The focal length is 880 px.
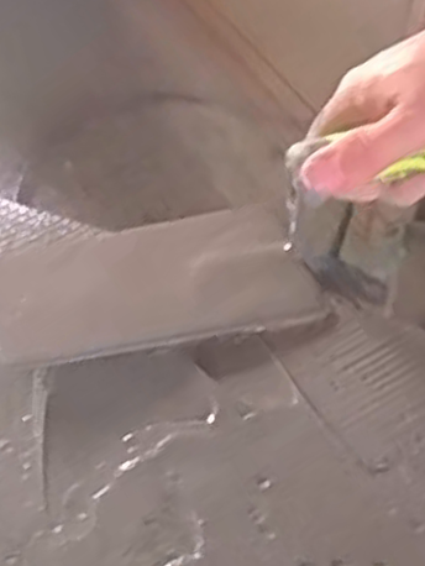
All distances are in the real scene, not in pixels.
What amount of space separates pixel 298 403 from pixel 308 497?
0.052 m

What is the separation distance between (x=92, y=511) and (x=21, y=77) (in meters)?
0.859

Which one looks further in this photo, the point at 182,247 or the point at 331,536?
the point at 182,247

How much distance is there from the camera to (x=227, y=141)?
1.049 metres

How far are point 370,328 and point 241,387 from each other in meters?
0.079

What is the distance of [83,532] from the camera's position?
40.7cm

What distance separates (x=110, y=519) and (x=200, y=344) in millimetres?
108

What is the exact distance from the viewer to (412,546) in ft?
1.297

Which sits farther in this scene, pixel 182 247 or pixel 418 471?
pixel 182 247

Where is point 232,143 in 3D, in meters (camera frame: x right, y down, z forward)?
(0.024, -0.160, 1.046)

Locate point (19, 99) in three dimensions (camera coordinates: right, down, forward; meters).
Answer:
(-0.247, -0.232, 1.147)

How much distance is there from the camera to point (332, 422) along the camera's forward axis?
0.437 metres

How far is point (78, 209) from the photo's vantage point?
1.037m

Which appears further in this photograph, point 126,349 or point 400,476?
point 126,349

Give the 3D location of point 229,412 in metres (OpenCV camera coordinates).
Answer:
(0.009, 0.066, 0.443)

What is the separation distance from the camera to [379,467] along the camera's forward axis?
420mm

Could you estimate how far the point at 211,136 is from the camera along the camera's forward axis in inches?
41.64

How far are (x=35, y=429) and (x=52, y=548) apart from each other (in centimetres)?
6.6

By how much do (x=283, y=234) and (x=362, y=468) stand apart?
6.26 inches

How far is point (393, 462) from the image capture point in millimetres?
421

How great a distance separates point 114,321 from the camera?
45.7 cm
